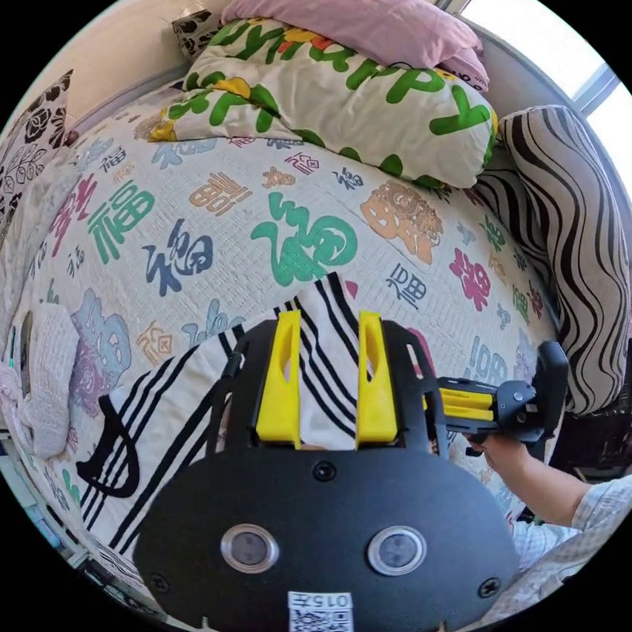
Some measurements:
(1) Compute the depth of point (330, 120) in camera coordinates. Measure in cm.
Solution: 30.3 cm
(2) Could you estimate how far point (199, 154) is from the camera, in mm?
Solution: 286 mm
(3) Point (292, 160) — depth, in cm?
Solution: 32.1 cm
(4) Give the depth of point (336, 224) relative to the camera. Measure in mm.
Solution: 297 mm
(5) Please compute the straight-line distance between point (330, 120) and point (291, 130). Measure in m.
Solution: 0.085 m
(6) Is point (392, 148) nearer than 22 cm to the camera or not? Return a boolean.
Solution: false
